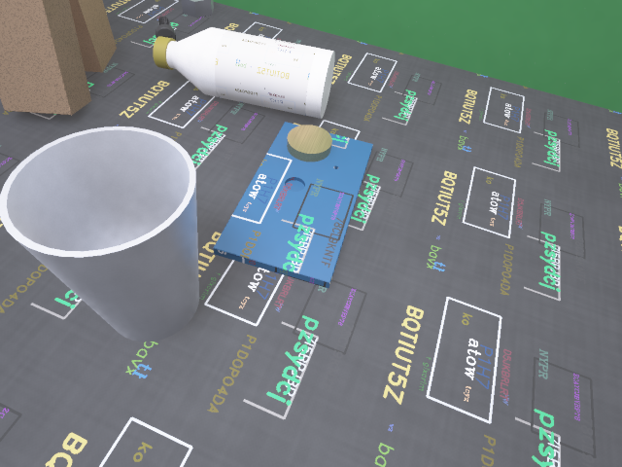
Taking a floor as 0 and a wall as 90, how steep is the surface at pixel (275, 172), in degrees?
0
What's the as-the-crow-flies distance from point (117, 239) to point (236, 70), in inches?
8
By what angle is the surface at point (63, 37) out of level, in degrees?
90
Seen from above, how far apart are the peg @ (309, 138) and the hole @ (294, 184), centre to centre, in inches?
2
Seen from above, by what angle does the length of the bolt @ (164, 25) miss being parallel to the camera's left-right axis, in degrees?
74
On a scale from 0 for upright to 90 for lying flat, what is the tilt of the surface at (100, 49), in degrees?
1
